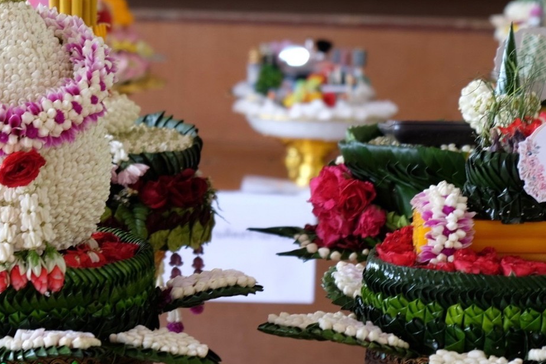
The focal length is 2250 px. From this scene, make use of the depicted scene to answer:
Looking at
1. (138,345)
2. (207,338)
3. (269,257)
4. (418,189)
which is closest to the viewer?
(138,345)

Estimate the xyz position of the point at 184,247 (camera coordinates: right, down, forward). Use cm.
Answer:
(-12, 9, 304)

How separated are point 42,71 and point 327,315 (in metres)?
0.37

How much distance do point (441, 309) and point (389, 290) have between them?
0.09 m

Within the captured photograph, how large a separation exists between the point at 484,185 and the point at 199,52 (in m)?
6.32

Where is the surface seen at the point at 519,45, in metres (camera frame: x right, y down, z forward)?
(0.27, -0.15, 2.49)

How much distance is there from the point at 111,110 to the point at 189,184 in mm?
153

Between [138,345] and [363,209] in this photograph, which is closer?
[138,345]

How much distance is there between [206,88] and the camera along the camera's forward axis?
8.40 metres

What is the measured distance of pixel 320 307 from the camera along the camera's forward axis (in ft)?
17.3

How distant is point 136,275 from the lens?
7.02ft

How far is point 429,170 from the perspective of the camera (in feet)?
8.06

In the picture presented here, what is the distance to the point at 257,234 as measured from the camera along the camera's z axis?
14.0ft

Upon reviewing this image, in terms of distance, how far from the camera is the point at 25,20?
6.72ft

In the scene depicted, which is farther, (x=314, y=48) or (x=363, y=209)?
(x=314, y=48)

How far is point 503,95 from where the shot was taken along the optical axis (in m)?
2.27

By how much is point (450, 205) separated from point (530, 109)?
20 centimetres

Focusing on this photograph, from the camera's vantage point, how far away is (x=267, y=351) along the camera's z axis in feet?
18.9

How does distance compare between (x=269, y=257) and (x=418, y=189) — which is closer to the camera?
(x=418, y=189)

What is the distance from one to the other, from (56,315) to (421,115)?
6.44m

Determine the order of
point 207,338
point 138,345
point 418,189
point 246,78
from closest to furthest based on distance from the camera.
1. point 138,345
2. point 418,189
3. point 207,338
4. point 246,78

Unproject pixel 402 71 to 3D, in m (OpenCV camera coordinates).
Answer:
(0.48, -0.41, 8.40)

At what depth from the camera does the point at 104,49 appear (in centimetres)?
208
